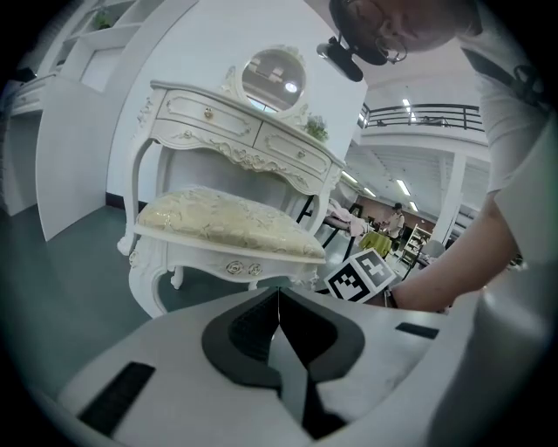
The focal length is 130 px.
The distance from the camera to point (x=377, y=143) is 244.9cm.
Comparing point (x=200, y=138) and point (x=305, y=183), the more distant object is point (x=305, y=183).
Ranking point (x=371, y=130) and point (x=298, y=206) by depth, the farther comes out as point (x=371, y=130).
Going straight from point (x=305, y=183) to point (x=164, y=150) covers 86.8cm.
The z-distance from the camera to point (x=302, y=142) is 54.6cm.
The image puts point (x=164, y=150) at a depth of 59.9cm.
